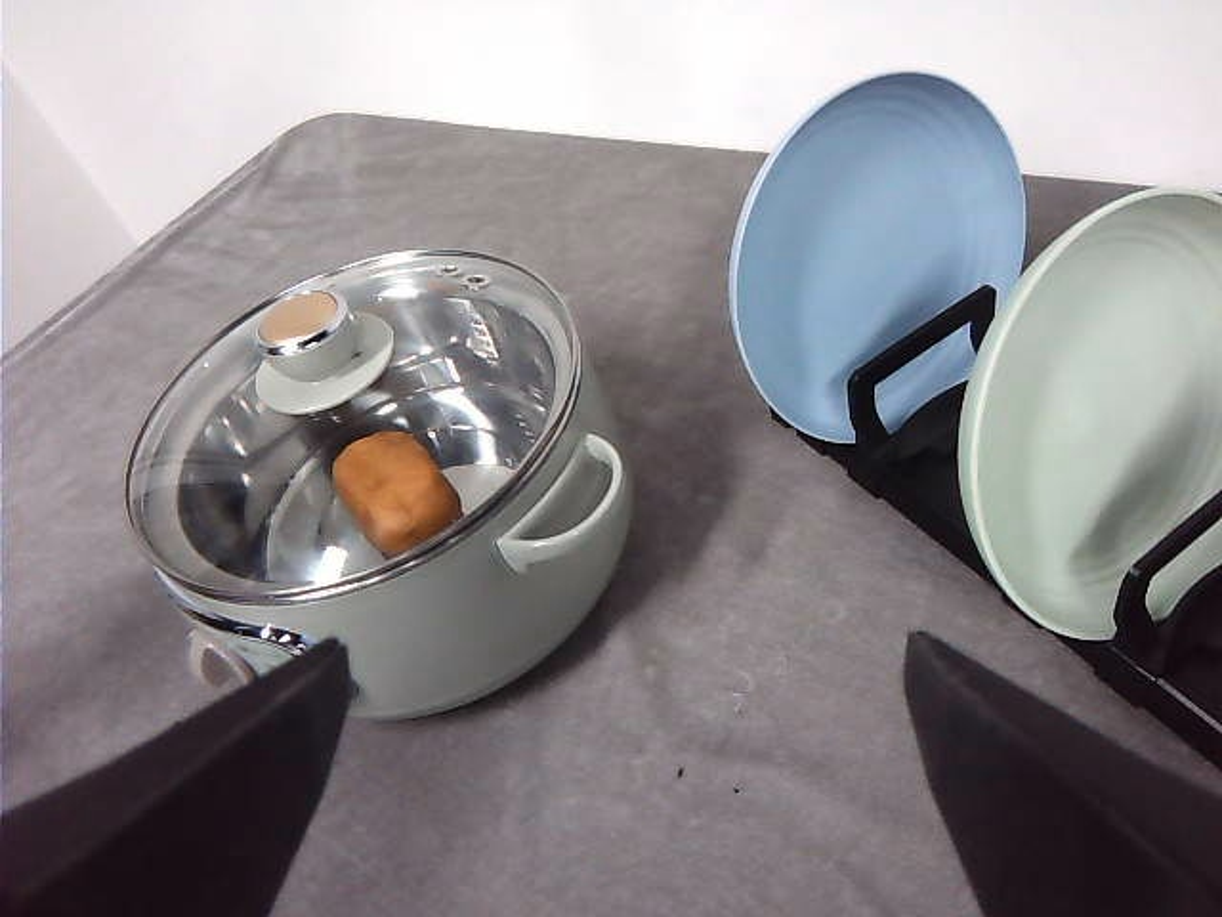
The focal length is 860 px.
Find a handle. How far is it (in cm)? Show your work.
Location: (524, 553)
Edges: (517, 572), (616, 451)
Size in the image = √((616 - 517)² + (572 - 451)²) = 156 px
True size ≈ 7.2 cm
Depth = focal length · true size / size in the image = 860 · 7.2 / 156 = 39.7 cm
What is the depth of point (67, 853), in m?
0.07
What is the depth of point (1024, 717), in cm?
9.9
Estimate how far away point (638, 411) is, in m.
0.59
